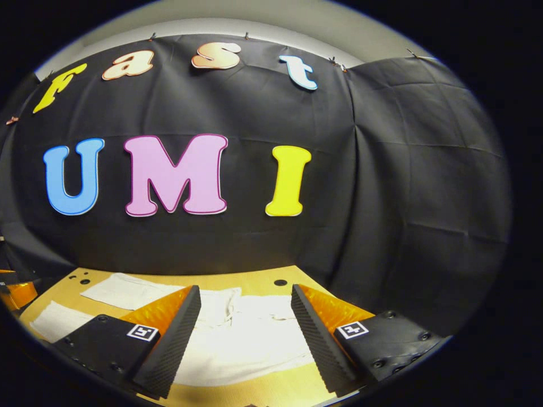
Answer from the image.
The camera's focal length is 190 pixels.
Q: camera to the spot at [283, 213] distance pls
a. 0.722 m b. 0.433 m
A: a. 0.722 m
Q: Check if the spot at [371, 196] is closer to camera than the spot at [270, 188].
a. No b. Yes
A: a. No
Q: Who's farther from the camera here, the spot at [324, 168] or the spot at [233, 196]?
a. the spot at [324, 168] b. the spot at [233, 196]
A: a. the spot at [324, 168]
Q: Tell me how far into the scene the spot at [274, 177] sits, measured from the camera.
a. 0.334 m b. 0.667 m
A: b. 0.667 m
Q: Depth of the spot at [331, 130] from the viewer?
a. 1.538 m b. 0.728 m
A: b. 0.728 m
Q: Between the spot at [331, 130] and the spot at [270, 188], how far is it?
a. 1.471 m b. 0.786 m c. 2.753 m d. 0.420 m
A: d. 0.420 m
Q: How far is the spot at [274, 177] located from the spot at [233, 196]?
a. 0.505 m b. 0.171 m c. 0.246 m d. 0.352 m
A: b. 0.171 m
